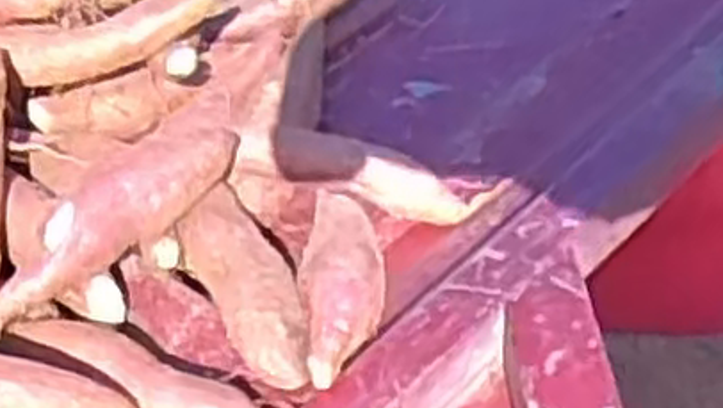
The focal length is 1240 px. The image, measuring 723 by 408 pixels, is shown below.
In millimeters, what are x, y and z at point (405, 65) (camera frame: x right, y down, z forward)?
(29, -93, 829)

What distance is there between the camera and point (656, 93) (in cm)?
75.8

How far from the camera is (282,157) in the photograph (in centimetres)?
67.7

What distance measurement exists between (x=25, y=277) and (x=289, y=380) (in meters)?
0.134

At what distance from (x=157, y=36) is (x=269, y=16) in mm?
130

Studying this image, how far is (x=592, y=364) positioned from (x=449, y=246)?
12.4 cm

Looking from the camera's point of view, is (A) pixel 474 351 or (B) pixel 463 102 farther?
(B) pixel 463 102

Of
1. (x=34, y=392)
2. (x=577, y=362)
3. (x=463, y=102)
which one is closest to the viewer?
(x=34, y=392)

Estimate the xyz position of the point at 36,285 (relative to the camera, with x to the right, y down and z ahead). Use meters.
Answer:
(-0.149, 0.038, 0.562)

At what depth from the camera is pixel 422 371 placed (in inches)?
22.87

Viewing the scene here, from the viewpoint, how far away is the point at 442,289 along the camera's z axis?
2.060 feet

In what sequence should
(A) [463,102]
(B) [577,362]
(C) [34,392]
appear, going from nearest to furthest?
(C) [34,392] → (B) [577,362] → (A) [463,102]

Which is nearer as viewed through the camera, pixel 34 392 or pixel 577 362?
pixel 34 392

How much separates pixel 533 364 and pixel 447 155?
7.64 inches

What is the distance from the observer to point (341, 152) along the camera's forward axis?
0.673 m

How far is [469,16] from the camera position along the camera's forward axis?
88.5 centimetres

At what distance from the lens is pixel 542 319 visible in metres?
0.601

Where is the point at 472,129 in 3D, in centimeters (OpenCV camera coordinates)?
(6.7, -4.6, 76.0)

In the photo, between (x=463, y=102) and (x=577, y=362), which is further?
(x=463, y=102)

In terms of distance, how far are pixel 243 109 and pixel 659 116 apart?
0.243m

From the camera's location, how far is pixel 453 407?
614 millimetres

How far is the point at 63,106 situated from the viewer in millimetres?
710

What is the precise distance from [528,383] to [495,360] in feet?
0.176
